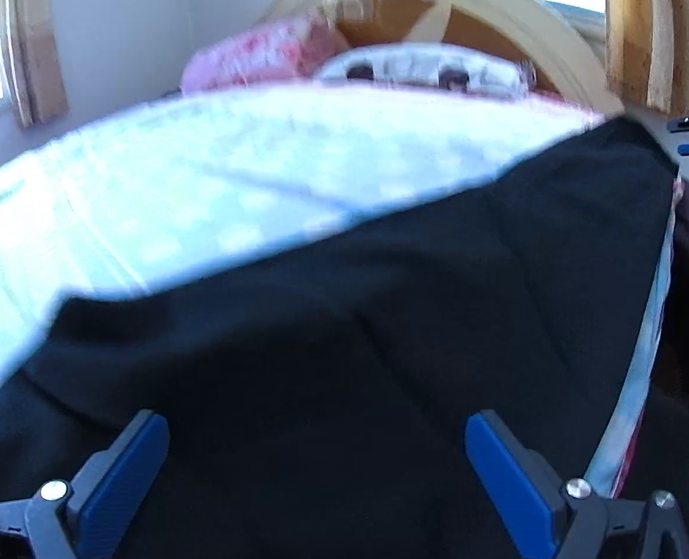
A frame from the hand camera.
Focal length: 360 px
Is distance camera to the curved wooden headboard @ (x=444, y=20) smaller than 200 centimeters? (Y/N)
Y.
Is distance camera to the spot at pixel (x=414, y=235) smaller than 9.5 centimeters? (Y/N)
N.
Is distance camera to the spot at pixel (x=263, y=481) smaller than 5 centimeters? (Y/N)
N.
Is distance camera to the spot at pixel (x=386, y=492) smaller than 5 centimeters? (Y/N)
N.
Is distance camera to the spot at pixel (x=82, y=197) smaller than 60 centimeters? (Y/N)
Y.
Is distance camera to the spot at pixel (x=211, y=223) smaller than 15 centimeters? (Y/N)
N.
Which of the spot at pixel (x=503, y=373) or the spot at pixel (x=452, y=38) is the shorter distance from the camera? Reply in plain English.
The spot at pixel (x=503, y=373) is closest.
